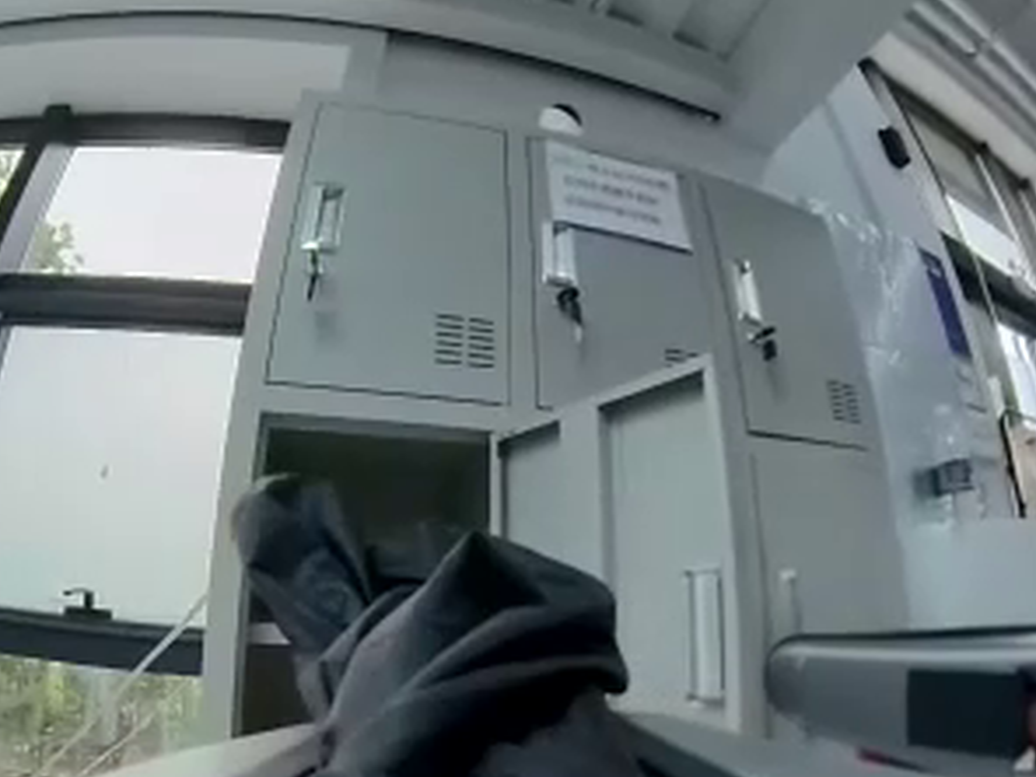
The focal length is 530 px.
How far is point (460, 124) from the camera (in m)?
0.654
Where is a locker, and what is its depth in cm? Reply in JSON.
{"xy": [397, 267], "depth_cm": 57.6}
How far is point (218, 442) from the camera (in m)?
1.165
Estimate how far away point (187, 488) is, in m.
1.125
